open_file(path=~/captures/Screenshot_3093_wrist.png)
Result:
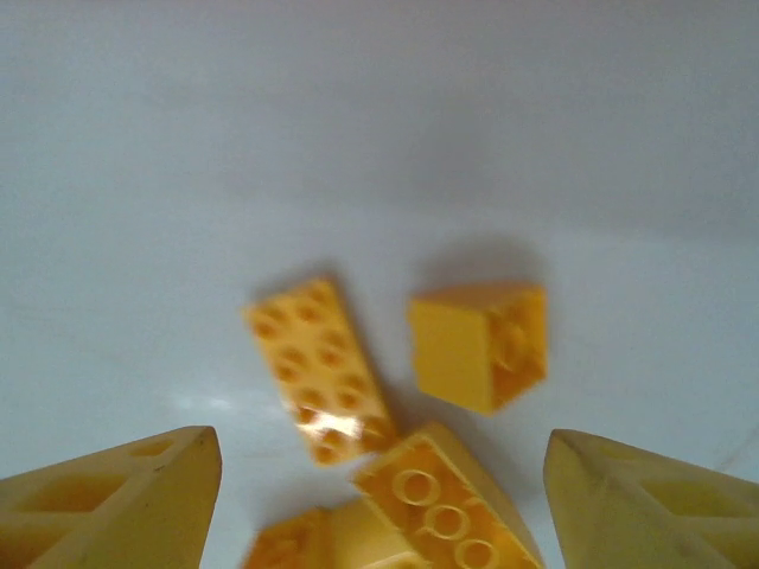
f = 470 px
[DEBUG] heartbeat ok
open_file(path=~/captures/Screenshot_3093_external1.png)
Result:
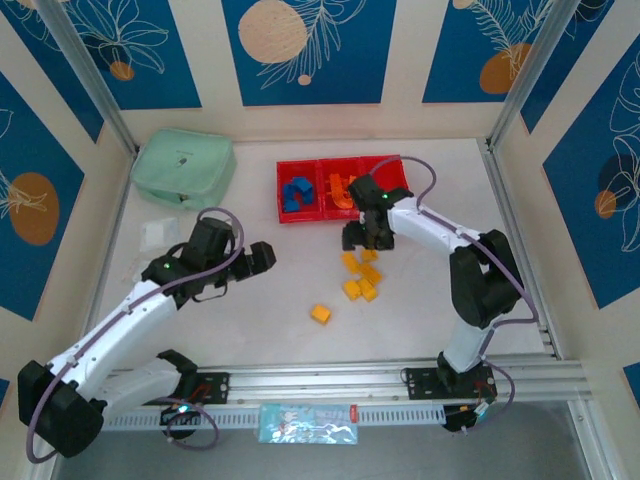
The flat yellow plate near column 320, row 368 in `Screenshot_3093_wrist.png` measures 3.3 centimetres across.
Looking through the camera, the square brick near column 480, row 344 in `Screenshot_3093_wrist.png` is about 12.8 centimetres away.
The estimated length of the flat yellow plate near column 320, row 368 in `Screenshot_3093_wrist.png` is 6.3 centimetres.
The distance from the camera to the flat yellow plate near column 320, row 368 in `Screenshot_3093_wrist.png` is 15.6 centimetres.
